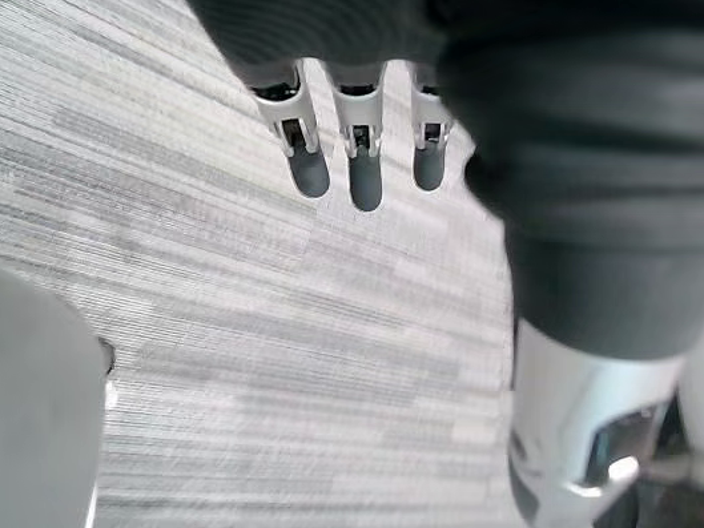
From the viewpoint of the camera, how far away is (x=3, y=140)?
17.39 inches

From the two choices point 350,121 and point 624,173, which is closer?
point 624,173

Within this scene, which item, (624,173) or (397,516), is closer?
(624,173)

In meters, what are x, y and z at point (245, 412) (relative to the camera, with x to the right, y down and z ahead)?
(-0.135, 0.191, 0.538)

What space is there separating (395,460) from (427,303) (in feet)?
0.830

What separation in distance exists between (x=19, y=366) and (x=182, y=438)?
1.208 ft

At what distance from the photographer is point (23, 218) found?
0.445 m

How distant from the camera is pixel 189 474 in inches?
19.94

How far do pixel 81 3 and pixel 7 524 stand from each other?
21.57 inches

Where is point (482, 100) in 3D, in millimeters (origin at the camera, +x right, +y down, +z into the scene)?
(20, -25, 58)

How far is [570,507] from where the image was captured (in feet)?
0.319

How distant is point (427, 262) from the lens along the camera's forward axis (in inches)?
27.33

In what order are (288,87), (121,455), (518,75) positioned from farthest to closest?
1. (121,455)
2. (288,87)
3. (518,75)

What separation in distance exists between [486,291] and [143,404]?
0.571 metres

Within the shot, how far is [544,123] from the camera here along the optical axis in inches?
2.25

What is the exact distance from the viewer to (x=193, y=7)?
77 millimetres

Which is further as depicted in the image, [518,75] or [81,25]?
[81,25]

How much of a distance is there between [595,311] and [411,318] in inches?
24.08

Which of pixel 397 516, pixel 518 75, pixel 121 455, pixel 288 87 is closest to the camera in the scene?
pixel 518 75

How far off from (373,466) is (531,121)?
0.650m

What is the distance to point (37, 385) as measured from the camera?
0.181 meters

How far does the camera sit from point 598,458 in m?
0.085

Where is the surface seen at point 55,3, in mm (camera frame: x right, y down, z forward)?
(-328, -291, 469)
